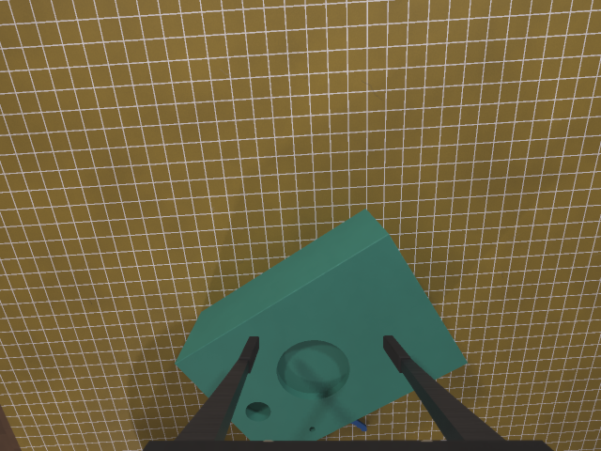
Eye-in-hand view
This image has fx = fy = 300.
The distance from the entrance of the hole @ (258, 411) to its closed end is 0.8cm.
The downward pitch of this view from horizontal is 73 deg.
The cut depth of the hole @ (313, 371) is 0.5cm.
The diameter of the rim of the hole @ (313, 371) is 4.6cm.
